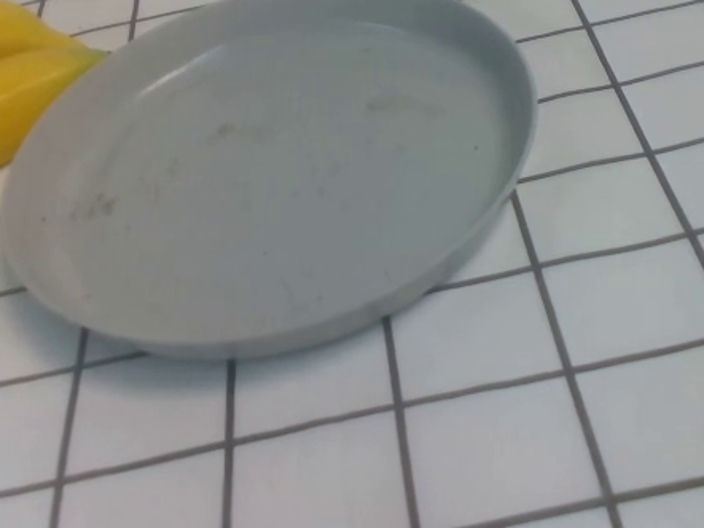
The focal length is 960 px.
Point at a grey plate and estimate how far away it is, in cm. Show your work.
Location: (271, 176)
Edge pixels: (4, 256), (533, 91)
Apparent span = sqrt((533 - 4)**2 + (256 - 91)**2) = 554 px
Actual span ~ 18.7 cm
Distance = focal length * actual span / apparent span = 960 * 18.7 / 554 = 32.4 cm
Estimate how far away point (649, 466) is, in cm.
24.8
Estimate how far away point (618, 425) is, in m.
0.258
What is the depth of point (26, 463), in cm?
28.3
